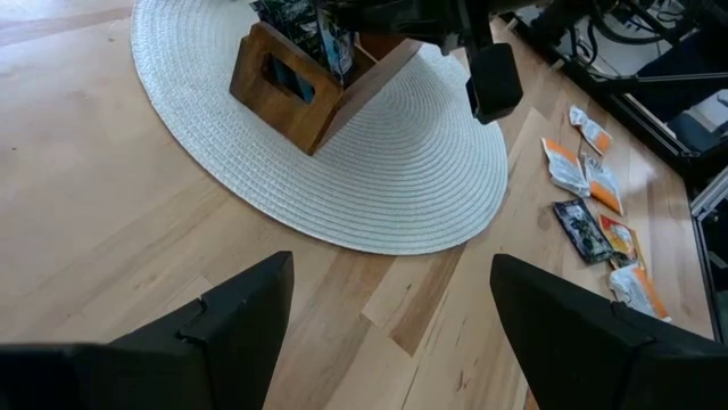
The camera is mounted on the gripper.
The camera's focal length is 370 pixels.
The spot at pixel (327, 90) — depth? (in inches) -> Around 9.7 in
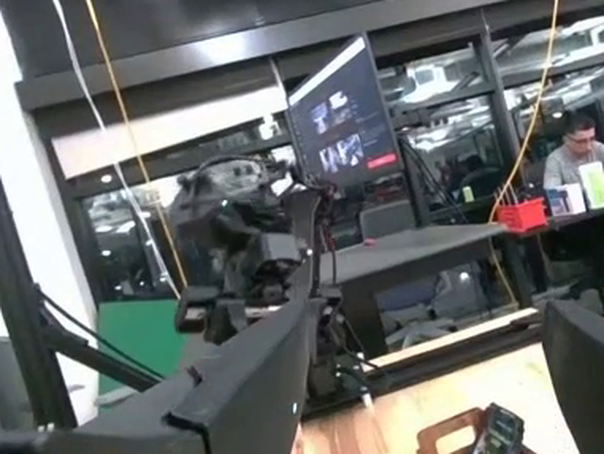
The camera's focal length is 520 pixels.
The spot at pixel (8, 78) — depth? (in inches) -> Around 136.1 in
